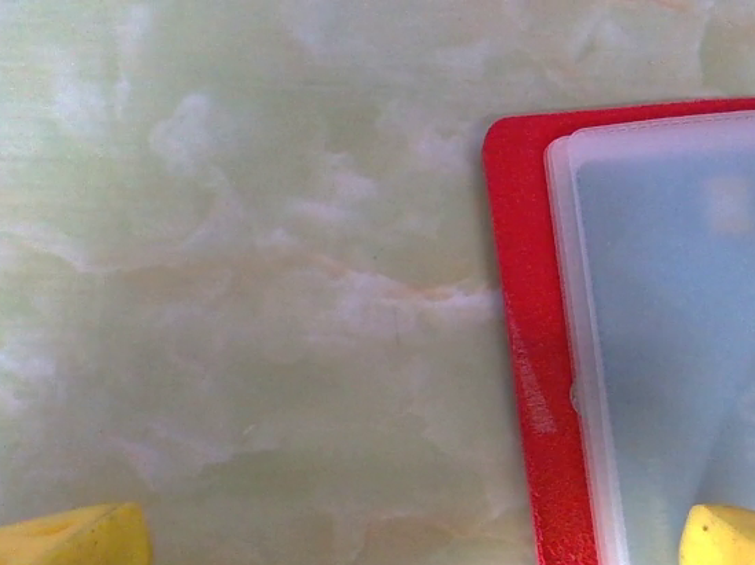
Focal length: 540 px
Ignoring left-right and up-down, how far ahead of the fingers along the tool axis is the small bright red card holder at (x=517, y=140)?
(A) 0.075m
(B) 0.150m
(C) 0.300m
(D) 0.037m
D
Should the hand be moved left or right to match up with the small bright red card holder?
(A) right
(B) left
A
